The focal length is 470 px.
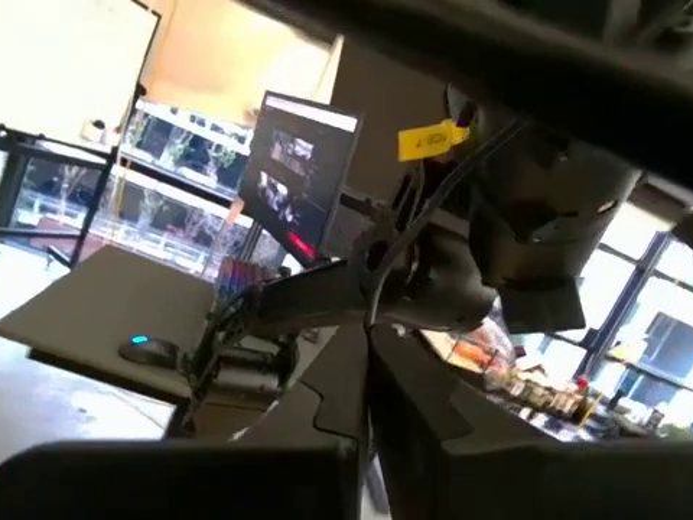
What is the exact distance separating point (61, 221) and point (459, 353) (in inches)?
101.55

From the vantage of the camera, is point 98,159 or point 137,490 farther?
point 98,159

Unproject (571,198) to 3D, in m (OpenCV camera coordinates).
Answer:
(0.077, -0.021, 0.165)

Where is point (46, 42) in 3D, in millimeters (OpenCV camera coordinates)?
(-1495, -1084, 2230)

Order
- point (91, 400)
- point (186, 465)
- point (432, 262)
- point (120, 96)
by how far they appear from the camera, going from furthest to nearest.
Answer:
point (120, 96)
point (91, 400)
point (432, 262)
point (186, 465)

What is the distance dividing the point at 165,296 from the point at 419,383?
113.1 centimetres

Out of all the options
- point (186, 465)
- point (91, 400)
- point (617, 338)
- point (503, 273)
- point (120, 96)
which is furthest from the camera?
point (617, 338)

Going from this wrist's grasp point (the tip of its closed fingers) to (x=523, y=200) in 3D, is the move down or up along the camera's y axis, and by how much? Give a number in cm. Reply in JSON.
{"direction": "up", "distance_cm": 4.1}

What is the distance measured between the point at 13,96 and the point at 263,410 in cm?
257.5

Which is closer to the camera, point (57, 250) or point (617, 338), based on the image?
point (57, 250)

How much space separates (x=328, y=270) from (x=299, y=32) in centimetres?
309.0

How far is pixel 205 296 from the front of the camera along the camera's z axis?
47.40 inches

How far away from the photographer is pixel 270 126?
1.19 meters

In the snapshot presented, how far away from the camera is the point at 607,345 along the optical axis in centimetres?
410.5

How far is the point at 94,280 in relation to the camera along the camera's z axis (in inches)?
40.93

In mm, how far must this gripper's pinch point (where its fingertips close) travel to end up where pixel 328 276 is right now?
225

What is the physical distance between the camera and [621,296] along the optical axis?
4.03 m

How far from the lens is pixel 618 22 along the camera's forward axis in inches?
4.06

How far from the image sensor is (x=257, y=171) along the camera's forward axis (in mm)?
1223

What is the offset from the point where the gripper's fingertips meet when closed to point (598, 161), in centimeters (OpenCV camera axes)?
(7.3, -4.9, 3.8)

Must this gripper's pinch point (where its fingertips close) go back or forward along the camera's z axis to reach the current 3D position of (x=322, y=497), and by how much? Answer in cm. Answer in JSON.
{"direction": "back", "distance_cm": 7.5}

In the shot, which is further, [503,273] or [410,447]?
[503,273]

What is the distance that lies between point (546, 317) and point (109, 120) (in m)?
3.03

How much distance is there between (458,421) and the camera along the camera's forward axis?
0.204 feet

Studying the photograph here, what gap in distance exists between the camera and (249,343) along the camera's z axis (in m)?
0.43

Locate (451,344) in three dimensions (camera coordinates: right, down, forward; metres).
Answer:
(0.511, 0.415, 2.321)

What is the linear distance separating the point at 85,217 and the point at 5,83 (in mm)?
969
